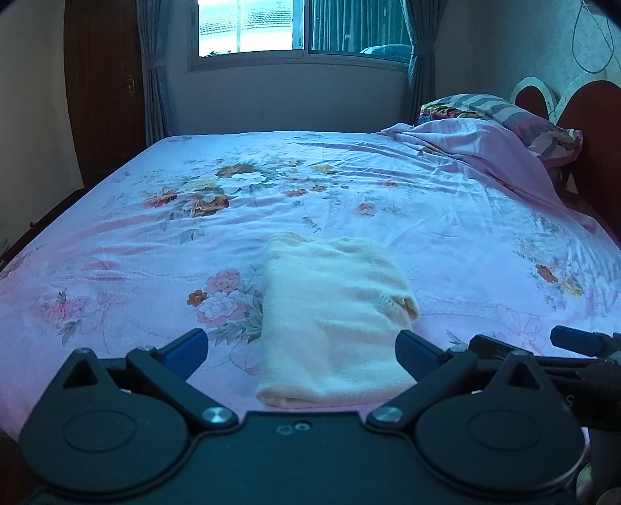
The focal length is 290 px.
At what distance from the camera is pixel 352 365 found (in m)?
0.30

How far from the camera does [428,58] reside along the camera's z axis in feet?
4.99

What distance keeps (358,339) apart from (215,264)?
0.875ft

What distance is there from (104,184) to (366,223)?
863 millimetres

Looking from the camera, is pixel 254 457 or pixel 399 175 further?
pixel 399 175

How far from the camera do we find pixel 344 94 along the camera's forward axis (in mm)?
1785

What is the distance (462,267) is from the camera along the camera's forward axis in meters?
0.45

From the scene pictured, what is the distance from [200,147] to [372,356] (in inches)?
43.84

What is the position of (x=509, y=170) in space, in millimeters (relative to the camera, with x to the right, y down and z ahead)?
(707, -318, 771)

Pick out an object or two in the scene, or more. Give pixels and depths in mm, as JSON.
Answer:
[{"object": "floral bedsheet", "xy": [446, 217], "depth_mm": 597}, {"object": "folded cream garment", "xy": [334, 322], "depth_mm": 323}]

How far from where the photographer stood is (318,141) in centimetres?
111.9

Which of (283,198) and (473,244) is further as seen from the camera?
(283,198)

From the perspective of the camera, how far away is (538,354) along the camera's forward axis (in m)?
0.30

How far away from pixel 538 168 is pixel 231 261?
1037mm

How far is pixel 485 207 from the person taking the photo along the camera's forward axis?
662 millimetres

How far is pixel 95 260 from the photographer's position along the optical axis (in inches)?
18.49

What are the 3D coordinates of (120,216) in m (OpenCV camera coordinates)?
(-0.451, -0.114, 0.605)

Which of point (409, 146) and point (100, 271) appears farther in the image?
point (409, 146)
